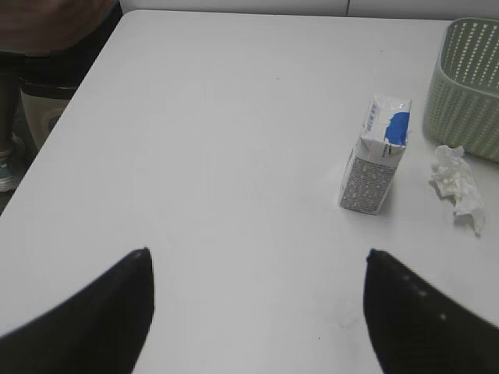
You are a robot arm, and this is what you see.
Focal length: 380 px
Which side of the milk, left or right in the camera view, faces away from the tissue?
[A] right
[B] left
B
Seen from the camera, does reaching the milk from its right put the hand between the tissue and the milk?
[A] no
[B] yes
B
